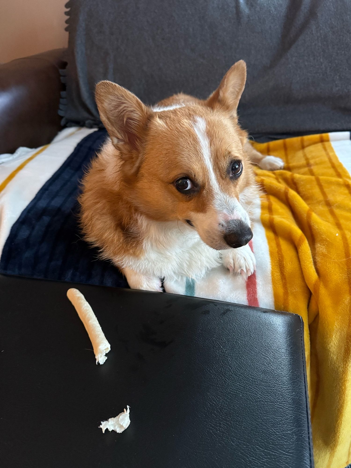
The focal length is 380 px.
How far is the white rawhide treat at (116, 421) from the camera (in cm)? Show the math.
Edge pixels: (99, 427), (129, 408)
Physical size: about 2.9 cm
Size in pixels = sqrt((129 - 99)^2 + (427 - 408)^2) = 36 px
Depth = focal length * physical size / size in pixels = 380 * 2.9 / 36 = 30.6 cm
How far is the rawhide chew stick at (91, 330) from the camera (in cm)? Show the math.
Edge pixels: (71, 288), (103, 363)
Physical size: about 8.1 cm
Size in pixels = sqrt((103 - 71)^2 + (363 - 288)^2) = 82 px
Depth = focal length * physical size / size in pixels = 380 * 8.1 / 82 = 37.5 cm
